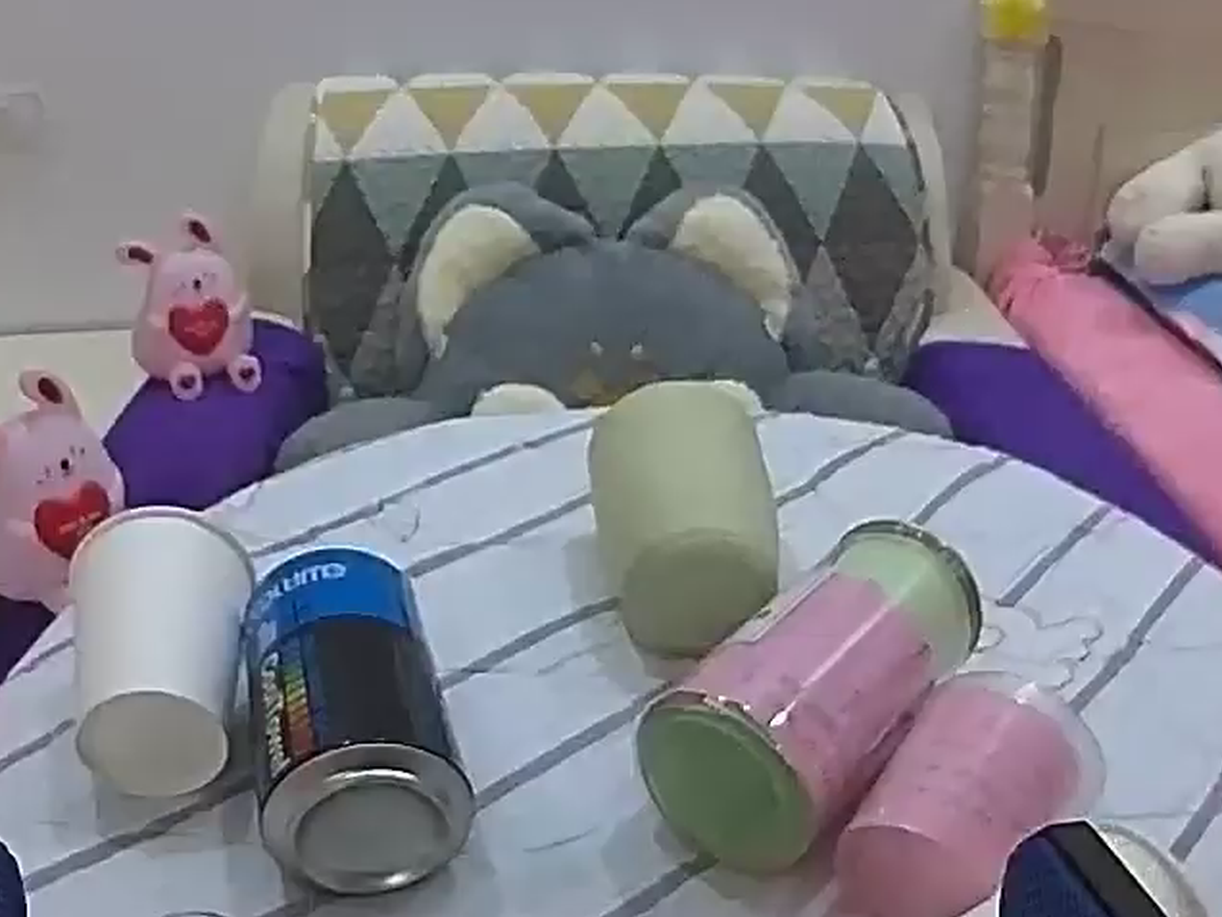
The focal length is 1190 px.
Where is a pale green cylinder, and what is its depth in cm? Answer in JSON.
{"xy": [684, 498], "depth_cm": 45.6}
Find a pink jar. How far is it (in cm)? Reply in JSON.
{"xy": [994, 758], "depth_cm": 31.9}
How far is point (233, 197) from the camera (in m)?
1.41
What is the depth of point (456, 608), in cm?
49.2
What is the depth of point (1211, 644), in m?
0.44
